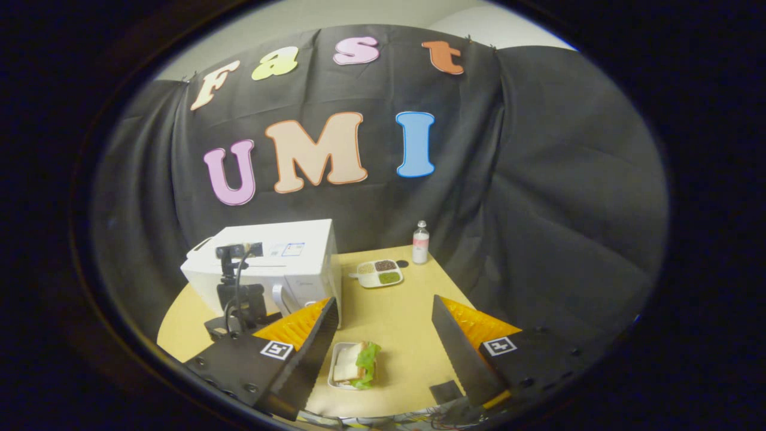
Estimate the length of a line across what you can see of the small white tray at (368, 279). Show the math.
True size ≈ 17.4 cm
Edges: (352, 277), (399, 270)
Apparent size = √((399 − 352)² + (277 − 270)²) = 48 px
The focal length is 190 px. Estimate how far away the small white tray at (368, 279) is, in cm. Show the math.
Depth = focal length × true size ÷ apparent size = 190 × 17.4 ÷ 48 = 68.9 cm
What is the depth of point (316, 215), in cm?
74.2
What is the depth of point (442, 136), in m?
0.701
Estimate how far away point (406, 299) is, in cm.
55.3
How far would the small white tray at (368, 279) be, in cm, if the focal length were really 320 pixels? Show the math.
Depth = focal length × true size ÷ apparent size = 320 × 17.4 ÷ 48 = 116.0 cm
